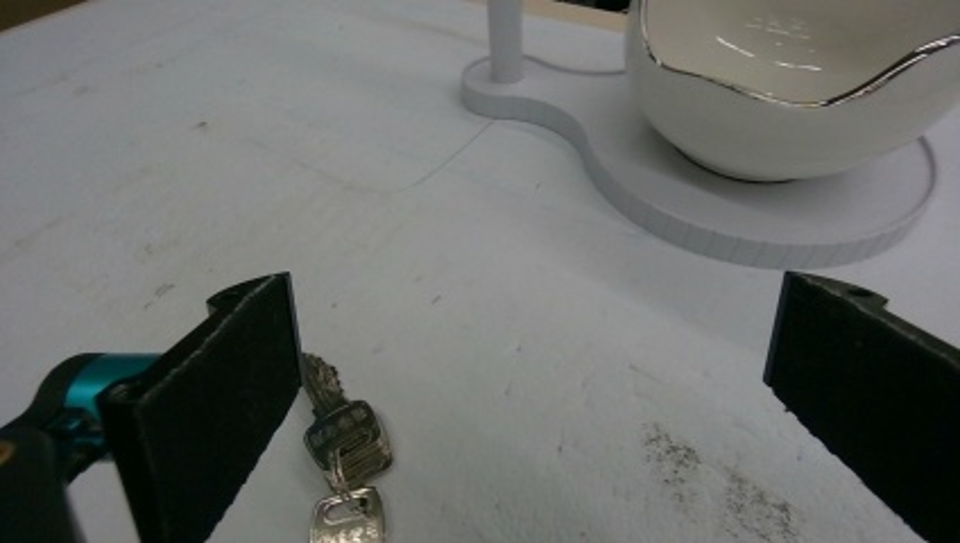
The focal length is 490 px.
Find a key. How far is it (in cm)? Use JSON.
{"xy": [347, 514], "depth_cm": 15.4}
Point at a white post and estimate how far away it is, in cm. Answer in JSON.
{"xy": [510, 39], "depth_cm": 29.1}
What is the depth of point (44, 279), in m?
0.235
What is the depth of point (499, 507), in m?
0.156
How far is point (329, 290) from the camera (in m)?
0.221
